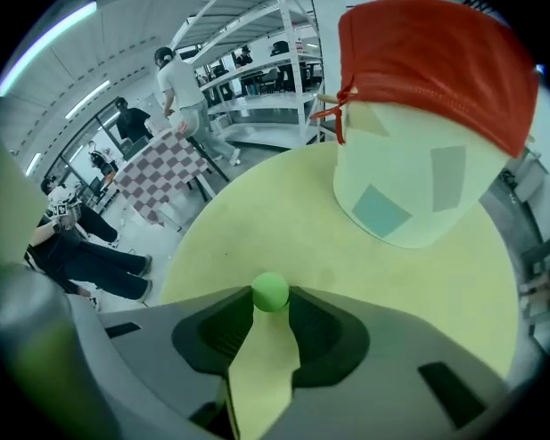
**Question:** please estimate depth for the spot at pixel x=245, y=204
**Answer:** Approximately 18.7 cm.

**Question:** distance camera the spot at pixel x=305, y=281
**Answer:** Approximately 12.1 cm.

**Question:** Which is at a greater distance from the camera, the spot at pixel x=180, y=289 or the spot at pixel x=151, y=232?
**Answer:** The spot at pixel x=151, y=232 is farther.

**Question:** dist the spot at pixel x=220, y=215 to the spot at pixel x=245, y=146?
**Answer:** Just about 201.2 cm.

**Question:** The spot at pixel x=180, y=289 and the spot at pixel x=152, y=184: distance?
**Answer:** It's about 105.1 cm.

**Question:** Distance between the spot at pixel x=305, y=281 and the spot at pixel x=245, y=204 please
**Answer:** Approximately 12.6 cm.

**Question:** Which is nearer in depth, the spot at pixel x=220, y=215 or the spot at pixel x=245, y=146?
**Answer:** That's the spot at pixel x=220, y=215.

